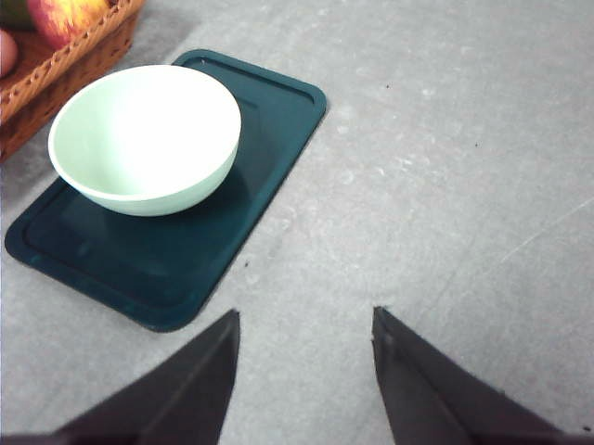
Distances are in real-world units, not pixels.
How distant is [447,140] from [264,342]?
0.249 m

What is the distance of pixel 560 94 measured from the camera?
432 millimetres

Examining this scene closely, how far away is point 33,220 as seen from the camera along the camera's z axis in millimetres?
328

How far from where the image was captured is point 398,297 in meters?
0.309

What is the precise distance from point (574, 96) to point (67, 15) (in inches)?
19.33

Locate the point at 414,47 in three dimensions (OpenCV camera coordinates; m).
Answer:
(0.120, -0.191, 0.464)

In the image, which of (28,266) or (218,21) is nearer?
(28,266)

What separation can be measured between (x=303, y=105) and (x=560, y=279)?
0.264 m

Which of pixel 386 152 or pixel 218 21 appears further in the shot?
pixel 218 21

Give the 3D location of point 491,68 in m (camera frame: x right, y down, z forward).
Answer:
(0.198, -0.163, 0.449)

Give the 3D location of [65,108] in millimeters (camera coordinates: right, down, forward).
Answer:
(-175, -83, 309)

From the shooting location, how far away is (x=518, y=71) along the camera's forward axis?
1.469 ft

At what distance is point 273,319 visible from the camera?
29.7 cm

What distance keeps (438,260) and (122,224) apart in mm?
248

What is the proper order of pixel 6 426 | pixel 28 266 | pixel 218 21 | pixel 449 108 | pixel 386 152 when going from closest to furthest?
pixel 6 426, pixel 28 266, pixel 386 152, pixel 449 108, pixel 218 21

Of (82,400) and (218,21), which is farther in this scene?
(218,21)

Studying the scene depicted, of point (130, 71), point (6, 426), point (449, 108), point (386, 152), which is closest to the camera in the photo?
point (6, 426)

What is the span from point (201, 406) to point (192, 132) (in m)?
0.299

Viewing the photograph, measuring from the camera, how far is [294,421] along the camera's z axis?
0.864 ft

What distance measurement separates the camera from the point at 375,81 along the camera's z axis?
433mm

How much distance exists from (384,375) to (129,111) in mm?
316

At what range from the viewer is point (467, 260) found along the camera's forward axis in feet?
1.072

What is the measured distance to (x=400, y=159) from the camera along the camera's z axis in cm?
37.8
